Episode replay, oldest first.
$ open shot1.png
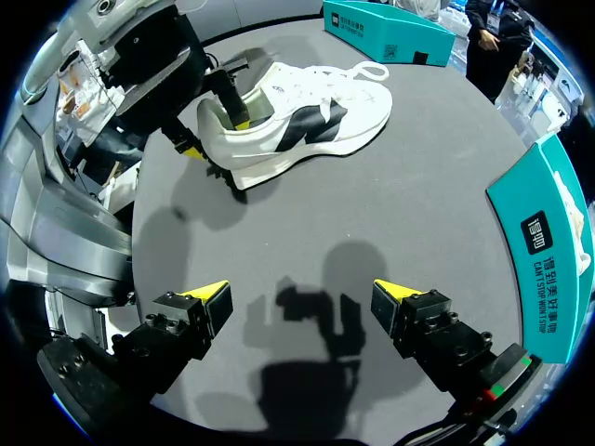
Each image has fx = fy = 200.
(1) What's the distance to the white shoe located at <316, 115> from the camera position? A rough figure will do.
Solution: Around 213 millimeters.
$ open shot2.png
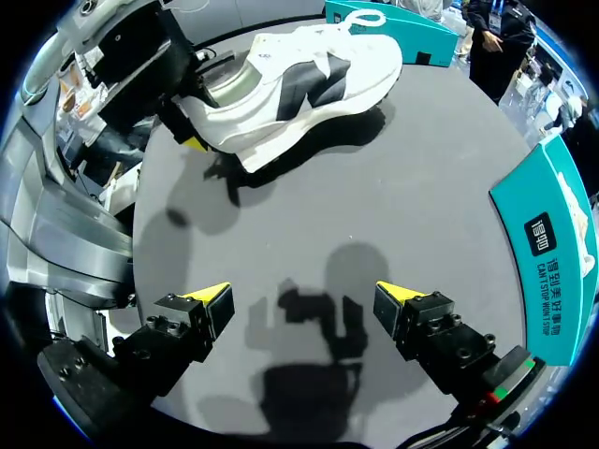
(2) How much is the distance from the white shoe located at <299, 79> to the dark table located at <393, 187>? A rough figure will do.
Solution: Around 177 millimeters.
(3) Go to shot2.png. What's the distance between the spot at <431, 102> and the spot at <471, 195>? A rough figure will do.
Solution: ~223 millimeters
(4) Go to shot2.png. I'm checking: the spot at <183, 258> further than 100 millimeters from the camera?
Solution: yes
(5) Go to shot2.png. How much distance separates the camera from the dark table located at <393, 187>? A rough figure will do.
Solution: That's 244 millimeters.
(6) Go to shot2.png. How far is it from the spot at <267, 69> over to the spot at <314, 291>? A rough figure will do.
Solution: Looks like 243 millimeters.
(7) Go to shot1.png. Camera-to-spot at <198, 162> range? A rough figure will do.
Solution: I'd say 297 millimeters.
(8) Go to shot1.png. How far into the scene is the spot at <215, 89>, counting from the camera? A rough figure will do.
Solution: It's 155 millimeters away.
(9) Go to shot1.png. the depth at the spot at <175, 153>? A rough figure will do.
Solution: About 315 millimeters.
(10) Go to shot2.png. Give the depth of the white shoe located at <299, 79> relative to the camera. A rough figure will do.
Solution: I'd estimate 170 millimeters.
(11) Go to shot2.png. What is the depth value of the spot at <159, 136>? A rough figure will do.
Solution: It's 351 millimeters away.
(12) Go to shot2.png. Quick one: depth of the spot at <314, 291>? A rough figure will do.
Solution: Depth: 208 millimeters.
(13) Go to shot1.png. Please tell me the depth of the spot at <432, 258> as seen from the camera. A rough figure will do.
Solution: Estimated at 202 millimeters.
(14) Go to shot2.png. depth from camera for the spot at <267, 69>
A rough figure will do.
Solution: The spot at <267, 69> sits about 161 millimeters away.
